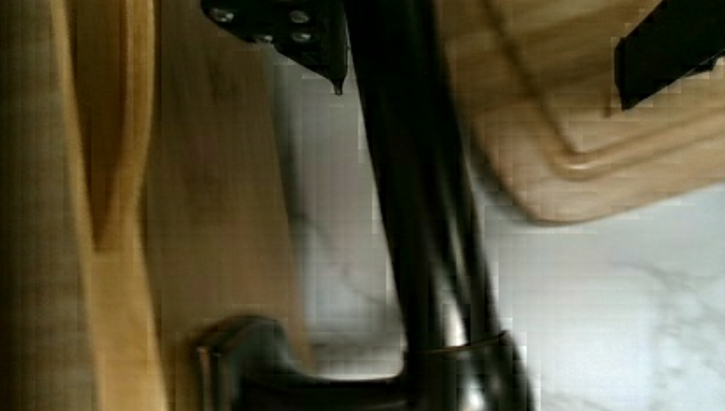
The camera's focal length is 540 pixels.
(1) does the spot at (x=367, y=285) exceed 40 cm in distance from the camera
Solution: No.
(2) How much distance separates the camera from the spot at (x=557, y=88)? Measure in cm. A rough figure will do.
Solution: Estimated at 19 cm.
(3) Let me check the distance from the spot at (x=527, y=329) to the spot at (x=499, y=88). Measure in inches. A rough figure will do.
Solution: Looks like 3 in.
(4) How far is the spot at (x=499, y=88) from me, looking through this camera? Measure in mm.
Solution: About 191 mm from the camera.
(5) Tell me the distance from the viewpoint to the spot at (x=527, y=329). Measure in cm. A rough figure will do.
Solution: I'd say 20 cm.
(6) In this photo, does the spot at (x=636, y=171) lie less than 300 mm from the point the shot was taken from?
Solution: Yes.
